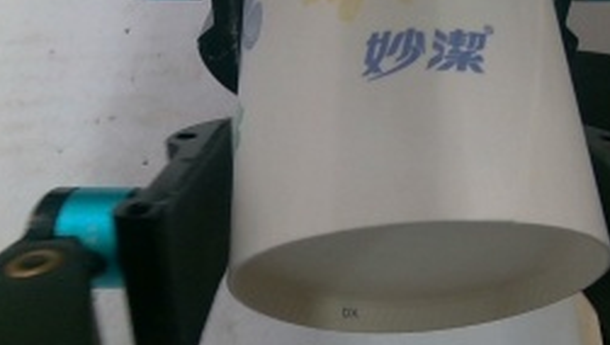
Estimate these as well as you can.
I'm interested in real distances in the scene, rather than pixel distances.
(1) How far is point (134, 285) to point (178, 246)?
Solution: approximately 0.7 centimetres
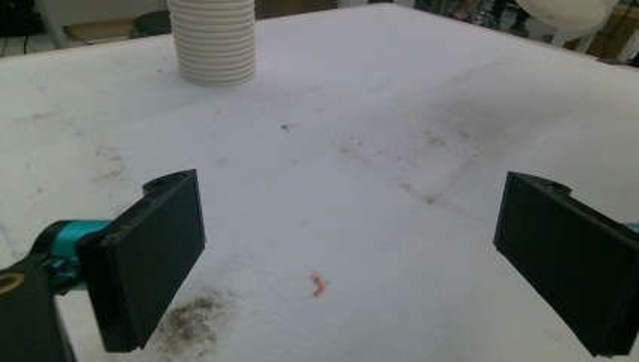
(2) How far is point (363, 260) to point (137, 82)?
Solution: approximately 25.7 centimetres
